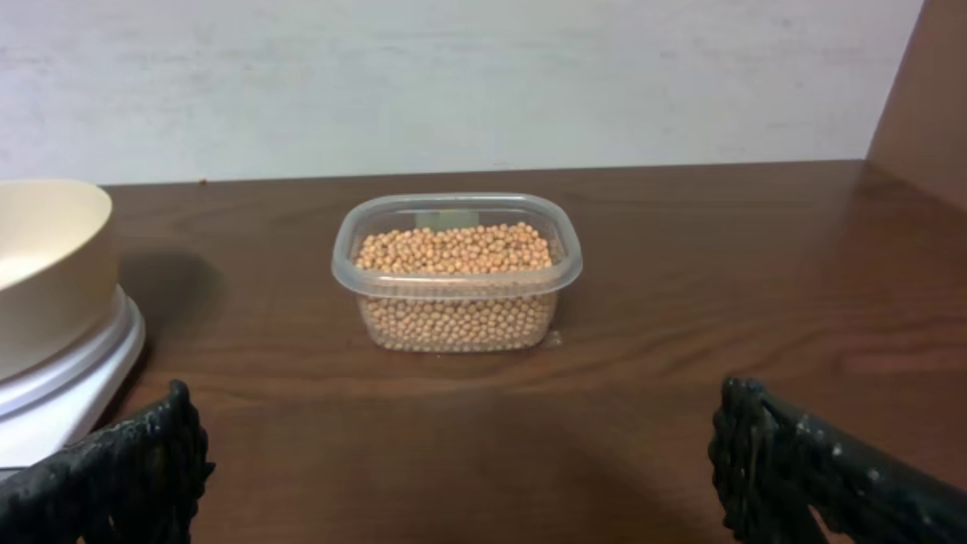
From the TCP, which is closer: the scale near column 23, row 416 or the bowl near column 29, row 253?
the scale
